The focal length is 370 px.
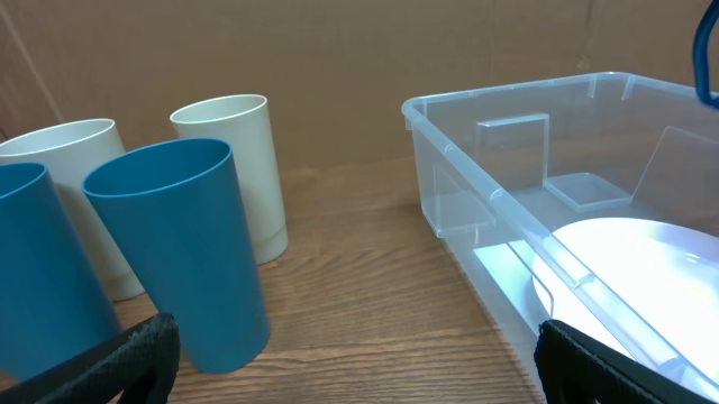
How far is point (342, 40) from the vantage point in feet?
1.723

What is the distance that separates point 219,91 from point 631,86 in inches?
21.47

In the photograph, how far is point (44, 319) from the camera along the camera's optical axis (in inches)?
9.42

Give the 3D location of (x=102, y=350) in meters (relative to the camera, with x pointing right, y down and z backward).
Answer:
(-0.051, 0.029, -0.071)

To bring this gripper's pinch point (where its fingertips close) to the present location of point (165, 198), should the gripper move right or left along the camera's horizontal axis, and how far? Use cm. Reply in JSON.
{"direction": "left", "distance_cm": 10.8}

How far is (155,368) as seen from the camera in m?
0.085

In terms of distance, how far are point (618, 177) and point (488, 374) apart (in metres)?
0.338

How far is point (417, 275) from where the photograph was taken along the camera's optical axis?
14.13 inches

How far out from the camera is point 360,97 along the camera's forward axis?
1.864 feet

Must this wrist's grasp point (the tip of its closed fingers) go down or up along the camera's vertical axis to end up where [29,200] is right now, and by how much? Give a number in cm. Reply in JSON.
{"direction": "up", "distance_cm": 3.6}

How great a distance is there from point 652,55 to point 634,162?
10.39 inches

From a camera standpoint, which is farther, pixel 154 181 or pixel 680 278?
pixel 680 278

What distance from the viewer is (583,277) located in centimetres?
14.9

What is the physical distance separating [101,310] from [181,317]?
0.082 metres

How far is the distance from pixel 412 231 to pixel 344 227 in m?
0.084

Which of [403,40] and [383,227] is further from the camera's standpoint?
[403,40]

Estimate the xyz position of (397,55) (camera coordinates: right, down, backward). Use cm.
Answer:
(5.3, -22.0, -54.1)

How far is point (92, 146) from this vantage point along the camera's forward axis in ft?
0.994

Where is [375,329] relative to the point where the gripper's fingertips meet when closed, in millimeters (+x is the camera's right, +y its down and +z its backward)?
(13, 72, -210)

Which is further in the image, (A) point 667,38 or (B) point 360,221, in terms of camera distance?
(A) point 667,38

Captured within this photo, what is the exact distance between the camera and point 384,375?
0.881ft

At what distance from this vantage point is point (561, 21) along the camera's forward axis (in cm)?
53.2

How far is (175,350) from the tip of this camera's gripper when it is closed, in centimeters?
4.8

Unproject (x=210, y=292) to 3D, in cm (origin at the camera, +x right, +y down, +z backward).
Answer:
(-10.1, 6.0, -24.3)

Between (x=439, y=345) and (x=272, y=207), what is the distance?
0.210 meters

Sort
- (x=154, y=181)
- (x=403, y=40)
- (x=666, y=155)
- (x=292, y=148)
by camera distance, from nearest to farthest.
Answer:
(x=154, y=181) < (x=666, y=155) < (x=403, y=40) < (x=292, y=148)

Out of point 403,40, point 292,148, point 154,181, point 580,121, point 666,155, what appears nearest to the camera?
point 154,181
